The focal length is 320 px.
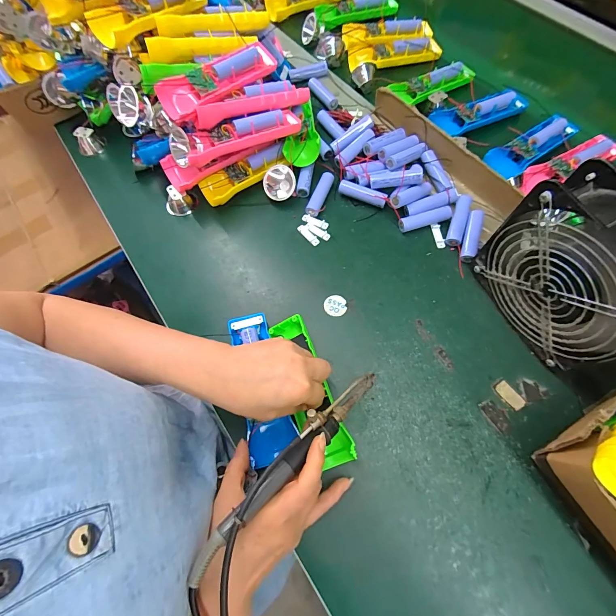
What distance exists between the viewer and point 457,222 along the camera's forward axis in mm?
403

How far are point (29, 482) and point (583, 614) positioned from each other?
42.2cm

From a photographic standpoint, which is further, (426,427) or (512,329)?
(512,329)

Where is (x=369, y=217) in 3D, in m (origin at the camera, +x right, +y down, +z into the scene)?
(0.083, -0.122, 0.427)

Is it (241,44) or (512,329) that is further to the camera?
(241,44)

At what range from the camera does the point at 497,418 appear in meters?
0.321

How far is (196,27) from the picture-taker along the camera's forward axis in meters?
0.416

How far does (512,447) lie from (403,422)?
0.346ft

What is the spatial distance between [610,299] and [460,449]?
0.182 metres

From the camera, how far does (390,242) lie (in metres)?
0.412

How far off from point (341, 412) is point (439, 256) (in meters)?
0.238

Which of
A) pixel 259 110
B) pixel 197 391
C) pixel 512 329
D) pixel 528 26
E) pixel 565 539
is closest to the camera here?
pixel 197 391

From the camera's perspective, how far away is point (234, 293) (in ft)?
1.301

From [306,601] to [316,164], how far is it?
108.5cm

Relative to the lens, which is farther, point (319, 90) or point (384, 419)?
point (319, 90)

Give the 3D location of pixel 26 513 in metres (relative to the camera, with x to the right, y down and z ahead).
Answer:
(-0.141, 0.103, 0.159)

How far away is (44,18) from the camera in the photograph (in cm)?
42.1

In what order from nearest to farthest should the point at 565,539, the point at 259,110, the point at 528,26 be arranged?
the point at 565,539 < the point at 259,110 < the point at 528,26

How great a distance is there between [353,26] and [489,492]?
28.59 inches

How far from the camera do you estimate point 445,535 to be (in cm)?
29.0

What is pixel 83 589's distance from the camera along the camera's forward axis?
0.162m

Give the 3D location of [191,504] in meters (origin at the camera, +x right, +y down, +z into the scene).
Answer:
(-0.089, 0.150, 0.242)

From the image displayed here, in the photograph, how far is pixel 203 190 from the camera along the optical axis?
43.8 cm
